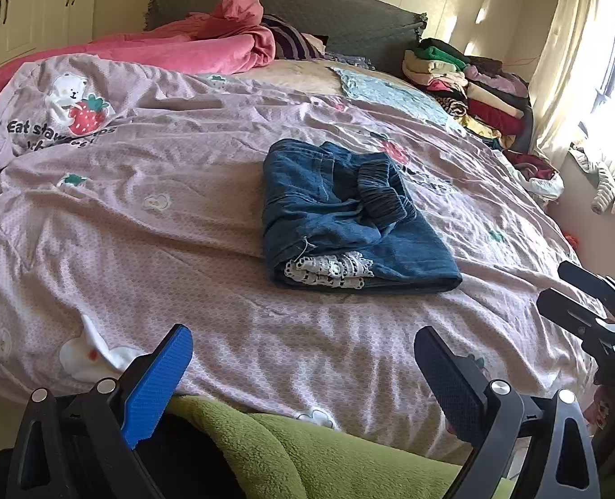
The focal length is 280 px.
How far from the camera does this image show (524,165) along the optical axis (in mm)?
1274

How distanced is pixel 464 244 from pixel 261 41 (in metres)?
1.095

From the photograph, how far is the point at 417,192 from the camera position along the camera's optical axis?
37.1cm

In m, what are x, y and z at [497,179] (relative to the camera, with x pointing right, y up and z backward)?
(0.472, 0.174, -0.550)

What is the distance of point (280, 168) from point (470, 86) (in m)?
1.845

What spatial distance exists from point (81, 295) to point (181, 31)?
141.1cm

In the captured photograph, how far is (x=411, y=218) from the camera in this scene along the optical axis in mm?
279

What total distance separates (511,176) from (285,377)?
780mm

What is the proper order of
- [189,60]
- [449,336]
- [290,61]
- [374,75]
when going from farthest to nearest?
[374,75]
[290,61]
[189,60]
[449,336]

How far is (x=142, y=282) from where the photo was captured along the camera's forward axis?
189 millimetres

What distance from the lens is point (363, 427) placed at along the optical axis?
6.58 inches

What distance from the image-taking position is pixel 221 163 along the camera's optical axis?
0.323 meters

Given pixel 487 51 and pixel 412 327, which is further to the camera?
pixel 487 51

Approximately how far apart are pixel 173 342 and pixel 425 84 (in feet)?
6.311

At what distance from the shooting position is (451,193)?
16.34 inches

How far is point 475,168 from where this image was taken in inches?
20.94

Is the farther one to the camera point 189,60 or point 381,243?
point 189,60

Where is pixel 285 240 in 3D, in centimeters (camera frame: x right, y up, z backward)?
(-1.5, 0.6, -19.3)

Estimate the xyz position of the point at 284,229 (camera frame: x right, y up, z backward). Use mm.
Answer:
(-16, 14, -198)

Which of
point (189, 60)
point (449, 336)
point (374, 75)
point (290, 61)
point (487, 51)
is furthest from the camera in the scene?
point (487, 51)

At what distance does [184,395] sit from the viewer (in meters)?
0.145

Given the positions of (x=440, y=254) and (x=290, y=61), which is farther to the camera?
(x=290, y=61)

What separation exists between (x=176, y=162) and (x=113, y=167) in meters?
0.091
